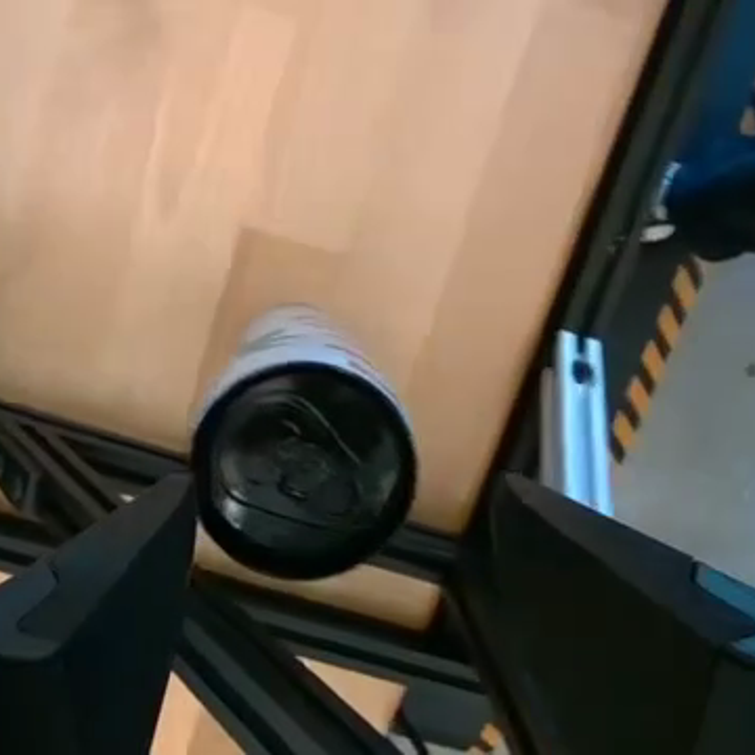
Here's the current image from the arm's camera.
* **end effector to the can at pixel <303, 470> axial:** 0.042 meters
